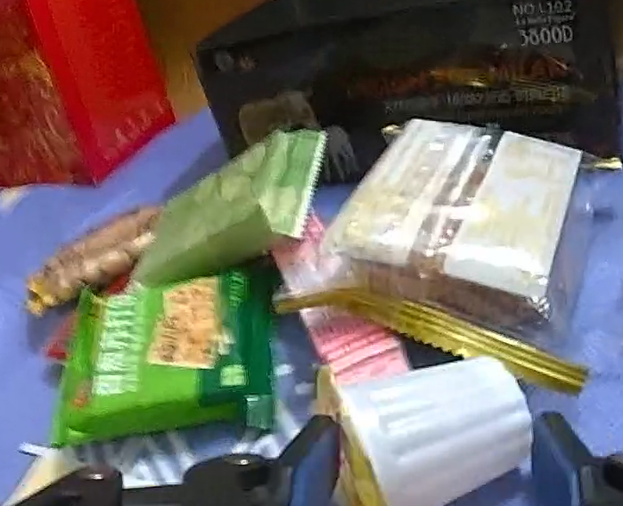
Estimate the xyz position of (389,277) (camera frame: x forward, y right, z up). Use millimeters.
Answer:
(185, 22, -7)

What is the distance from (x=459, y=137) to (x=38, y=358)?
0.686 ft

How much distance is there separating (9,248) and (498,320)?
0.339 meters

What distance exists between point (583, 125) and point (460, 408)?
0.182 m

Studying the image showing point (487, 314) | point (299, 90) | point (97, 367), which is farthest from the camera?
point (299, 90)

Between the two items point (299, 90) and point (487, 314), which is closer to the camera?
point (487, 314)

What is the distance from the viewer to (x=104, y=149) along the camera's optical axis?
1.544 feet

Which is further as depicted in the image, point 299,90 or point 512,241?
point 299,90

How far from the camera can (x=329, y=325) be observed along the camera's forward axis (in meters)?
0.202

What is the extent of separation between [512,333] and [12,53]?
0.409 meters

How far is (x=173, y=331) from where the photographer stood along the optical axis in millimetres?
227

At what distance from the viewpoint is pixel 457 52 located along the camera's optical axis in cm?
27.0

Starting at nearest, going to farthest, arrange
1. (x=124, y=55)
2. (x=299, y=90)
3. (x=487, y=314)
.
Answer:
(x=487, y=314), (x=299, y=90), (x=124, y=55)

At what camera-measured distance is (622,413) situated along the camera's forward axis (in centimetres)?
15.7

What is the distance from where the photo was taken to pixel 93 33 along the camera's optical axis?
0.448m

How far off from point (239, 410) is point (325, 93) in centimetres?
16.4

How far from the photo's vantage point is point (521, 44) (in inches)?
10.03

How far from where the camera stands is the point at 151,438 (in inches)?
8.73

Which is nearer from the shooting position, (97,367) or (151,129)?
(97,367)

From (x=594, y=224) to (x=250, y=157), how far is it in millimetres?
140

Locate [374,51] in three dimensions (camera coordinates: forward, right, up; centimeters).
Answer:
(28.7, 2.6, 9.0)

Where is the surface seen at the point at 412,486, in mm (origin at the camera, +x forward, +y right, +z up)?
(122, 18, -45)

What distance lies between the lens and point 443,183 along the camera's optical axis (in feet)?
0.657
